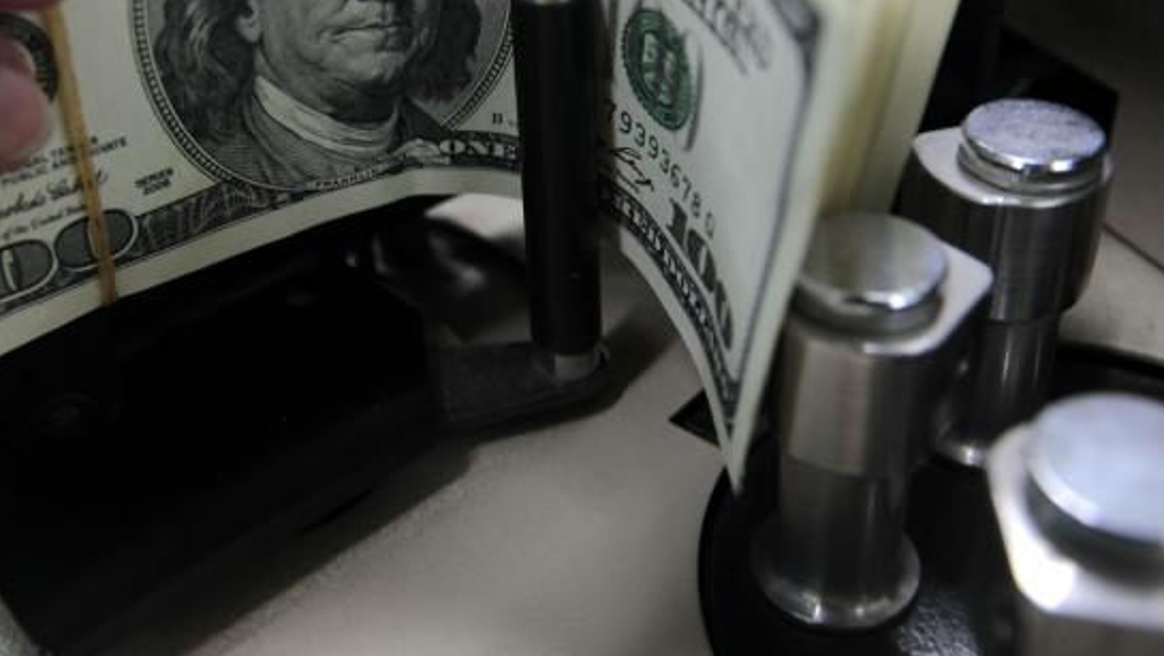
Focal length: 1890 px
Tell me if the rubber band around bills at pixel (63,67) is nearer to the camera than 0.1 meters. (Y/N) N
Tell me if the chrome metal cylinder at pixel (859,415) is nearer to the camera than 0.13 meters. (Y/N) N
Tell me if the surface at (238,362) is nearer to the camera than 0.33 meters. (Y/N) Y
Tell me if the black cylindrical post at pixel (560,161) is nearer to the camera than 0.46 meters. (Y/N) Y
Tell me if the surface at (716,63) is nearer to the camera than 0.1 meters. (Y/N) N
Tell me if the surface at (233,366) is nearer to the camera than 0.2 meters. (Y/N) N
